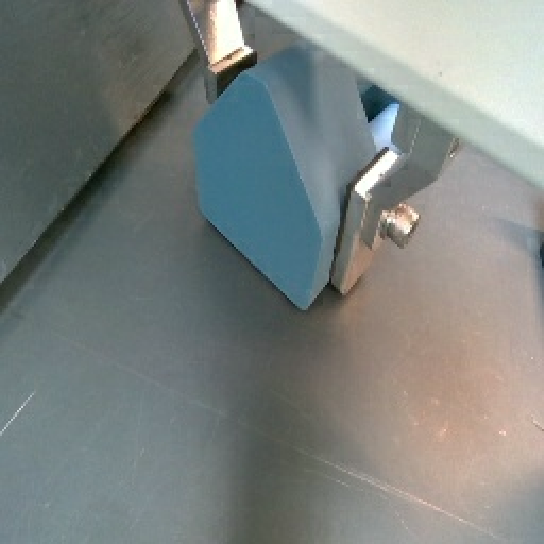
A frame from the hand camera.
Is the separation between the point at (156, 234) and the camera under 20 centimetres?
yes
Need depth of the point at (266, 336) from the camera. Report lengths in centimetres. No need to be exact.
13 centimetres
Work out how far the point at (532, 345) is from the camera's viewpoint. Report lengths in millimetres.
129 millimetres
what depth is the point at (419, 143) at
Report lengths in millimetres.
92 millimetres
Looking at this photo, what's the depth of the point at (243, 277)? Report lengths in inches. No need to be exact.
5 inches
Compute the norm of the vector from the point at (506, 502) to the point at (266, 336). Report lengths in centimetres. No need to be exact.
9 centimetres
